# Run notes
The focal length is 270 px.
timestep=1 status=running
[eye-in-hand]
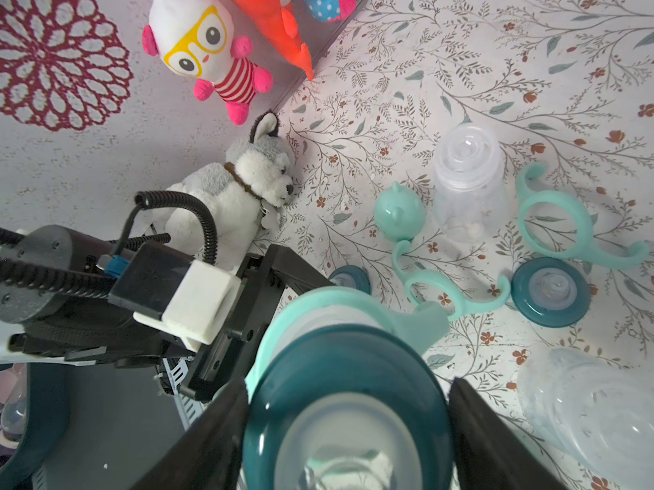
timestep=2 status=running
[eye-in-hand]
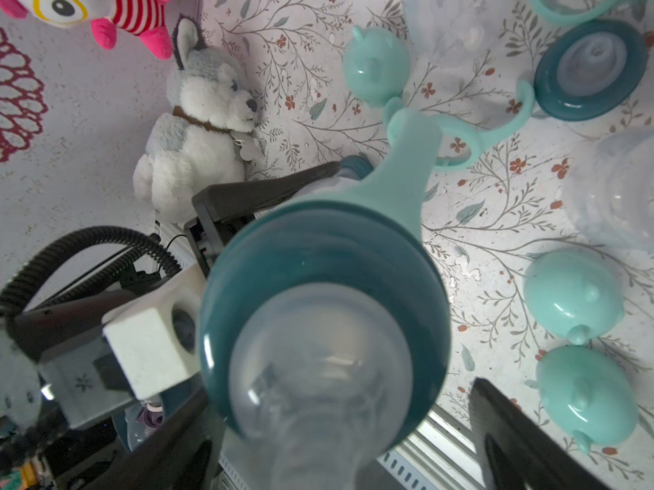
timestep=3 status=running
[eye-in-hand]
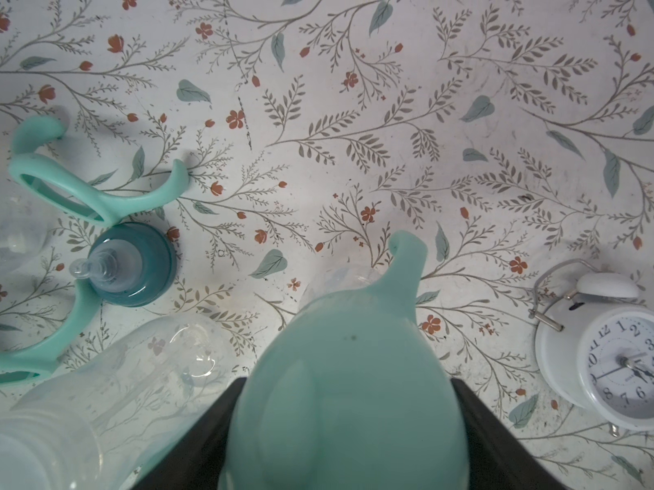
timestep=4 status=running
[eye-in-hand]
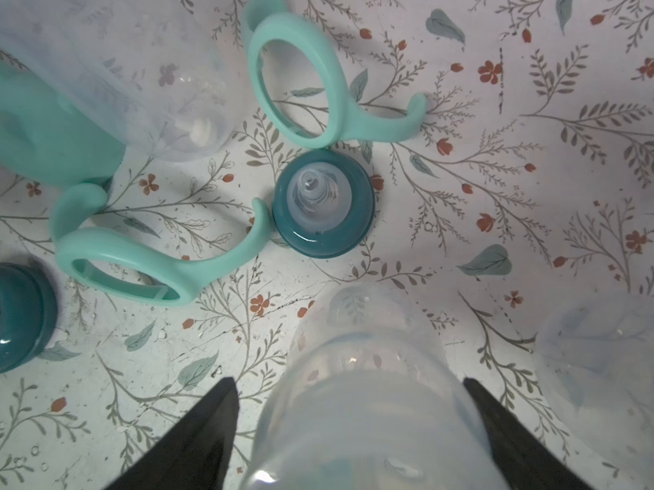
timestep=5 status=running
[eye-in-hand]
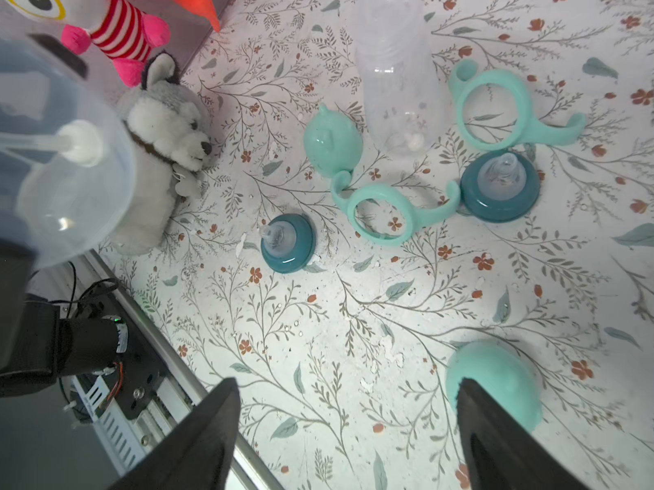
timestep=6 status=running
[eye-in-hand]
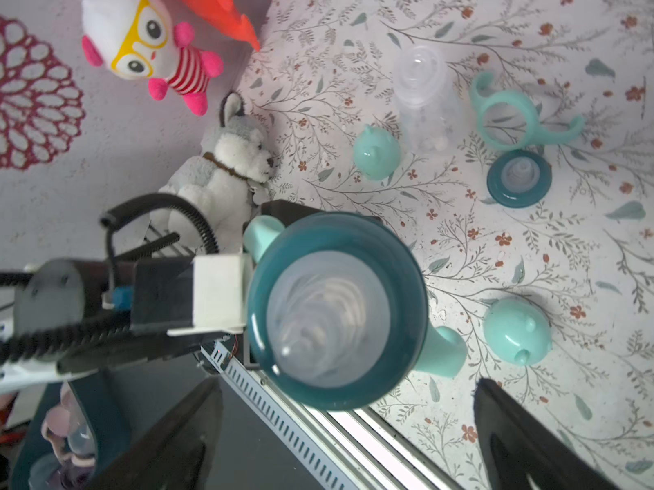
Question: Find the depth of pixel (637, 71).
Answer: Approx. 277 millimeters

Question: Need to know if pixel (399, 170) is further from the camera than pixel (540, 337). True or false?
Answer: True

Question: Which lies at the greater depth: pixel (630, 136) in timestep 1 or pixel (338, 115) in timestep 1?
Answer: Pixel (338, 115) in timestep 1

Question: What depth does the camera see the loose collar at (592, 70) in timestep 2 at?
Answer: Approx. 185 millimeters

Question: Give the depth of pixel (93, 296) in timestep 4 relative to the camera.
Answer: Approx. 207 millimeters

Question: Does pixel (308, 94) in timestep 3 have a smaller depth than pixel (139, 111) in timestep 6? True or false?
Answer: True

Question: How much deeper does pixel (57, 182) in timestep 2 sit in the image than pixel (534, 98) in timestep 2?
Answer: Approx. 304 millimeters

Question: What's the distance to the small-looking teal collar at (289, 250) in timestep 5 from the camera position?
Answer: Approx. 310 millimeters

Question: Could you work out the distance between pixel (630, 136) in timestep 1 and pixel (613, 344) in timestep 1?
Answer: Approx. 214 millimeters

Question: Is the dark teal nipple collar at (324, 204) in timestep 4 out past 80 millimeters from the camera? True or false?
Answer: True

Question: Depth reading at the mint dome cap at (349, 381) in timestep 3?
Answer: Approx. 69 millimeters

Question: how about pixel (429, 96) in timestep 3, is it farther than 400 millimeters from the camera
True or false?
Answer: False

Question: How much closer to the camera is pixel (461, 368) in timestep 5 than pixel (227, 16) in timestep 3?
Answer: 46 millimeters

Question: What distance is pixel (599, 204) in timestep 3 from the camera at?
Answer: Approx. 225 millimeters

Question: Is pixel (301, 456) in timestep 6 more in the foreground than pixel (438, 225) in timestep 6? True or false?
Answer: False

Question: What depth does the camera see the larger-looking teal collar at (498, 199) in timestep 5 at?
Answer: Approx. 235 millimeters

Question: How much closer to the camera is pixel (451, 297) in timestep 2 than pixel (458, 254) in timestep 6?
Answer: 54 millimeters

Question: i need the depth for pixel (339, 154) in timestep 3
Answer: Approx. 245 millimeters

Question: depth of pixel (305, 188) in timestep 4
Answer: Approx. 163 millimeters

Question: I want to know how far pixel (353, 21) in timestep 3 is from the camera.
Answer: Approx. 245 millimeters

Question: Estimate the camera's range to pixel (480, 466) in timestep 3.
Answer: Approx. 73 millimeters

